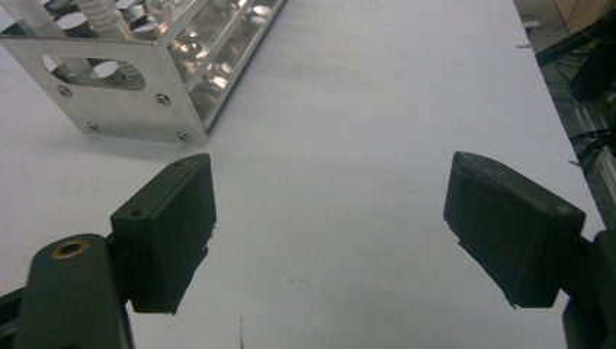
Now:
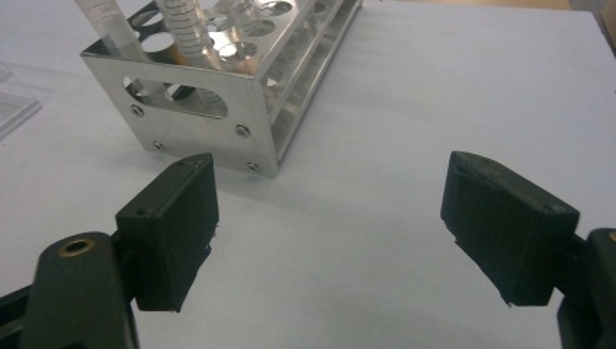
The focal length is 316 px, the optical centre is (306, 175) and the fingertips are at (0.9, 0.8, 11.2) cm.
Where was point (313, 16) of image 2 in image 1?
out of view
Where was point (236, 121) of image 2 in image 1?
[154, 90]
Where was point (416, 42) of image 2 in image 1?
[344, 17]
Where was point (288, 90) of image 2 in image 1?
[208, 60]
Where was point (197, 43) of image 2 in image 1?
[106, 16]
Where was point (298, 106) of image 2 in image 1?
[226, 80]
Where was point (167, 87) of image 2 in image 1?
[93, 67]
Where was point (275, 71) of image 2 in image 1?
[197, 46]
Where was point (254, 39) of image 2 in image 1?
[163, 12]
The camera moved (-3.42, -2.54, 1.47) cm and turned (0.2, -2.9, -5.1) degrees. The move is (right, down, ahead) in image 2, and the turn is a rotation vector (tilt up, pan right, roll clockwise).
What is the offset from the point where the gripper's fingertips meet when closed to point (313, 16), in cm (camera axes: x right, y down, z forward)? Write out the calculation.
In image 1: out of view, so can't triangulate
Depth ≈ 20.5 cm
Right of the camera = (x − centre x) × depth ÷ focal length = (313 − 306) × 20.5 ÷ 316 = 0.5 cm
Down from the camera = (y − centre y) × depth ÷ focal length = (16 − 175) × 20.5 ÷ 316 = -10.3 cm
From the fingertips = (right, down, depth) − fingertips = (0.5, -10.3, 20.5) − (0.9, 0.8, 11.2) = (-0.4, -11.1, 9.3) cm
Between the fingers? no
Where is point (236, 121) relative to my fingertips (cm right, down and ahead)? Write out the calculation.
In image 1: (154, 90)
Lens distortion: small
Corrected for the turn = (154, 90) rotated by (-0.2, 2.9, 5.1) degrees = (181, 81)
Parallax in x = 181 − 236 = -55 px
Pixels from centre = 181 − 306 = -125 px
Depth = (focal length × move right − pixels from centre × move ahead) ÷ parallax = (316 × (-3.42) − (-125) × 1.47) ÷ (-55) = (-1080.72 − (-183.75)) ÷ (-55) = -896.97 ÷ (-55) = 16.3 cm
Right of the camera = (x − centre x) × depth ÷ focal length = (236 − 306) × 16.3 ÷ 316 = -3.6 cm
Down from the camera = (y − centre y) × depth ÷ focal length = (121 − 175) × 16.3 ÷ 316 = -2.8 cm
From the fingertips = (right, down, depth) − fingertips = (-3.6, -2.8, 16.3) − (0.9, 0.8, 11.2) = (-4.5, -3.6, 5.1) cm
Between the fingers? no
